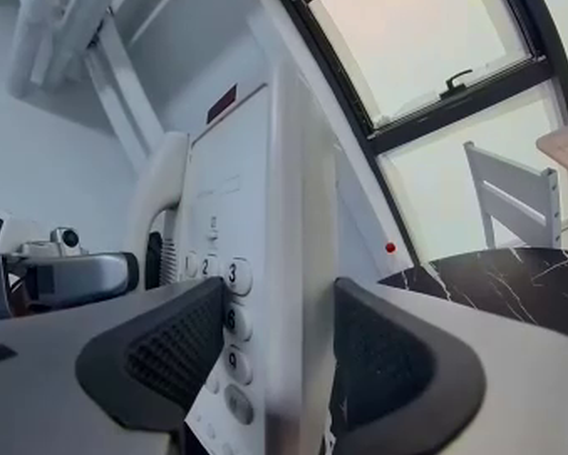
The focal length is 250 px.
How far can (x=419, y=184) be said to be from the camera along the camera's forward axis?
1109mm

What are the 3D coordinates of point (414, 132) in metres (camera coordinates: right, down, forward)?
(0.570, -0.383, 0.966)

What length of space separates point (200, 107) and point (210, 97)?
75 millimetres

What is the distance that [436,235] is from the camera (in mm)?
1213

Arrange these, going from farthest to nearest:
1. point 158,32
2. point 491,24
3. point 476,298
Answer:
point 158,32, point 491,24, point 476,298

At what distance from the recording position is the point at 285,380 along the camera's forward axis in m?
0.09

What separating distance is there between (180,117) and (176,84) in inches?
6.19

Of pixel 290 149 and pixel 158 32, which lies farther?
pixel 158 32

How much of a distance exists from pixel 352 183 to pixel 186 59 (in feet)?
2.85

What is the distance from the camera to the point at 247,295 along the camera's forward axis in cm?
9.9

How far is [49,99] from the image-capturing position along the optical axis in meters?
0.90

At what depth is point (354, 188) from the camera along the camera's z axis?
2.978ft

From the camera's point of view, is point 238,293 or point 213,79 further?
point 213,79

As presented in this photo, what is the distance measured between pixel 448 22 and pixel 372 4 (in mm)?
332

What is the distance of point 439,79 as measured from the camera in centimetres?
85.1

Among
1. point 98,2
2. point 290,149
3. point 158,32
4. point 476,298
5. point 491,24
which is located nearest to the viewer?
point 290,149

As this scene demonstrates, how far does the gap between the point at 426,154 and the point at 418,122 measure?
0.16m

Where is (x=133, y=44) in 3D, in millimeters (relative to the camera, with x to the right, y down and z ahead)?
(-781, -881, 936)

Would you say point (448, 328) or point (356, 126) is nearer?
point (448, 328)

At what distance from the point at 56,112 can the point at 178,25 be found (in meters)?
0.79

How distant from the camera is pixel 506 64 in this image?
69.5cm

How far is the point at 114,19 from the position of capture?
0.79 meters

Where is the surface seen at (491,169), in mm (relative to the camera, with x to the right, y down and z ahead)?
(557, -123, 558)
